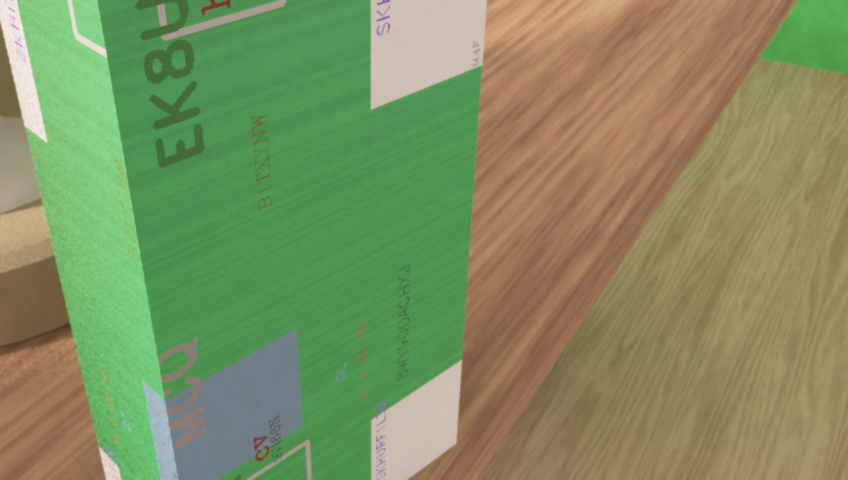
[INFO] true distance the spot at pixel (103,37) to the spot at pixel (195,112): 0.022 m
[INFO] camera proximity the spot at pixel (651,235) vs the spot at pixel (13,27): The spot at pixel (13,27)
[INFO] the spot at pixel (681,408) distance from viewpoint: 1.601 m
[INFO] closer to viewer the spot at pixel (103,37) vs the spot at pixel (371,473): The spot at pixel (103,37)
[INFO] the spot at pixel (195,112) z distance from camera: 0.160 m
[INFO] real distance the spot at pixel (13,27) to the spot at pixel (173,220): 0.044 m
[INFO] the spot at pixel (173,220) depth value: 0.166 m
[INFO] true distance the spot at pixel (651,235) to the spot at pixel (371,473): 1.857 m
